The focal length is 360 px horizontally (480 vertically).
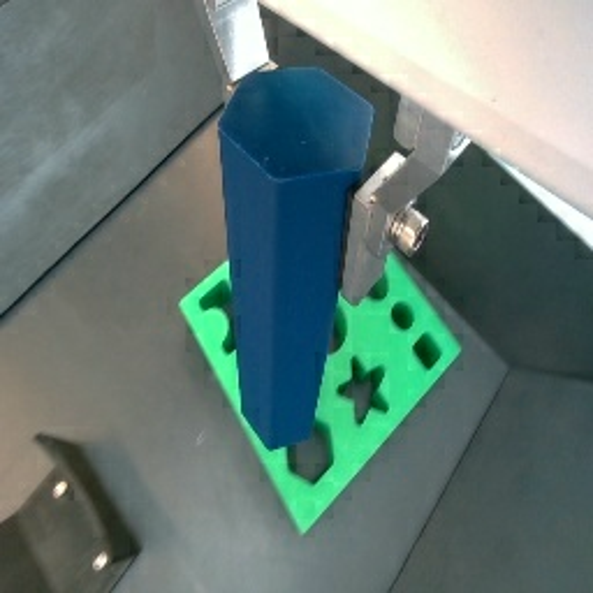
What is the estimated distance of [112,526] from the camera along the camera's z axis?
35.7 cm

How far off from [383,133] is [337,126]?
342 millimetres

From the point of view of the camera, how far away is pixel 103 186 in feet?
1.611

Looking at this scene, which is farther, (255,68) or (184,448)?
(184,448)

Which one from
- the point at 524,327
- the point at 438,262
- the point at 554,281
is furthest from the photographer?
the point at 438,262

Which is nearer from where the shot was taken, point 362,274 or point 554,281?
point 362,274

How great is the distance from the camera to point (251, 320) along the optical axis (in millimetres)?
157

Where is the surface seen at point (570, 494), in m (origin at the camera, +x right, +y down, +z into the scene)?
(0.260, 0.138, 0.332)

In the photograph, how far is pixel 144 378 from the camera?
43.9cm

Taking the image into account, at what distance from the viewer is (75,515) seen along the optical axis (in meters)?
0.386

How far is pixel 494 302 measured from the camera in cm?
42.8

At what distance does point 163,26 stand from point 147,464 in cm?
43.9

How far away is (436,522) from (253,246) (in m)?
0.366

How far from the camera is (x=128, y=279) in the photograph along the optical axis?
0.476 m

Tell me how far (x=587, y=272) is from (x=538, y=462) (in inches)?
5.86

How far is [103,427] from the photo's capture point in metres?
0.421

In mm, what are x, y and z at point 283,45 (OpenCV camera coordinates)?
(-8, -253, 482)

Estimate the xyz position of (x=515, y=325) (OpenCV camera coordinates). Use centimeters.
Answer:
(26.5, 2.6, 42.1)

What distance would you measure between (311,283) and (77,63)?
481 millimetres

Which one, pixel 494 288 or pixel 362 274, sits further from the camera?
pixel 494 288

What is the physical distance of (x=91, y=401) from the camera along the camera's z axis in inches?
16.89

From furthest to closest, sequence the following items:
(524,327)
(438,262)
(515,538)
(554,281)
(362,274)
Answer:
(438,262) → (524,327) → (554,281) → (515,538) → (362,274)

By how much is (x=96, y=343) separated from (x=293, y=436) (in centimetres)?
34.0
